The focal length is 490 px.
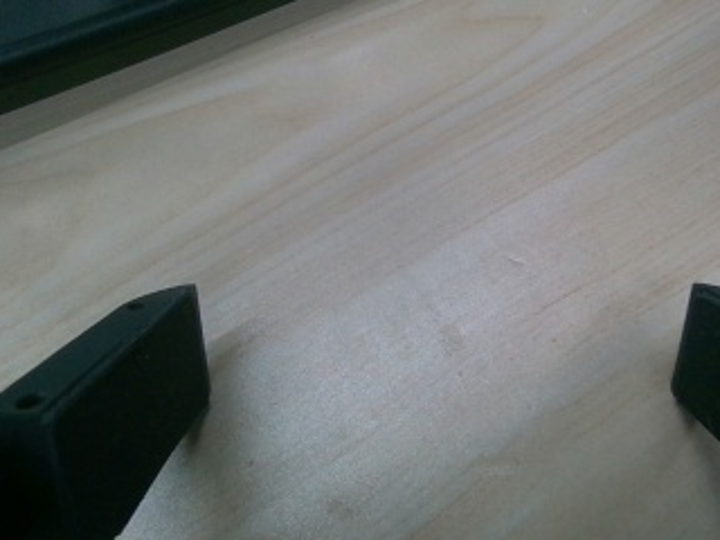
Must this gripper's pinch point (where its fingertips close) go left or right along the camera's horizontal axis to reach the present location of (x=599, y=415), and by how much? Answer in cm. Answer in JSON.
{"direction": "right", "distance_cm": 3.0}

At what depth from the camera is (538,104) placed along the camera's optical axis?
0.407 feet

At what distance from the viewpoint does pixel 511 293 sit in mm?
104

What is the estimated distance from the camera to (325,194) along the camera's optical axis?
0.375 ft

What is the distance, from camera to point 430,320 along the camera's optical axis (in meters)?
0.101

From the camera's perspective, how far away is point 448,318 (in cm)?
10.1

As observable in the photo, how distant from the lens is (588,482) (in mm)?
87

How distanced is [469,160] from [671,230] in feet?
0.163

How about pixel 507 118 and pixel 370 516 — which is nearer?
pixel 370 516

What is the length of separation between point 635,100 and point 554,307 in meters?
0.065

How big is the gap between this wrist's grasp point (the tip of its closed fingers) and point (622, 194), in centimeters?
5.3

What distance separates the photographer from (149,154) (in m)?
0.120

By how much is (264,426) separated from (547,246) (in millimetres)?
71

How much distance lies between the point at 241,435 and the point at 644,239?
9.6 cm

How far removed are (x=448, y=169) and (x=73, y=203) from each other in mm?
87

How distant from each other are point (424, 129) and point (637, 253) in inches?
2.30

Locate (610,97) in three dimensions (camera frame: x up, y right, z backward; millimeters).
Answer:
(45, 66, -124)

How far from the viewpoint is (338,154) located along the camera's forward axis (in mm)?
119

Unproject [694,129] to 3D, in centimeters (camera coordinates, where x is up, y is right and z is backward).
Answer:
(3.6, 8.6, -11.9)

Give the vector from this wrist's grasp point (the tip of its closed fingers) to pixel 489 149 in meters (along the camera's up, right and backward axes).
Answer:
(0.037, 0.015, -0.006)

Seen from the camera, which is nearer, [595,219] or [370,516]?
[370,516]

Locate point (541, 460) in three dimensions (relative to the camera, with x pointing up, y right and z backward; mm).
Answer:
(-35, 34, -89)

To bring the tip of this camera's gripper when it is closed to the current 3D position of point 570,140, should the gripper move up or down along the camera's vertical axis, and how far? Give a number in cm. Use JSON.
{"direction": "up", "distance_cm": 4.0}

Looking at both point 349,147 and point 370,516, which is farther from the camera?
point 349,147

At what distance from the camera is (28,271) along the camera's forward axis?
0.356 feet
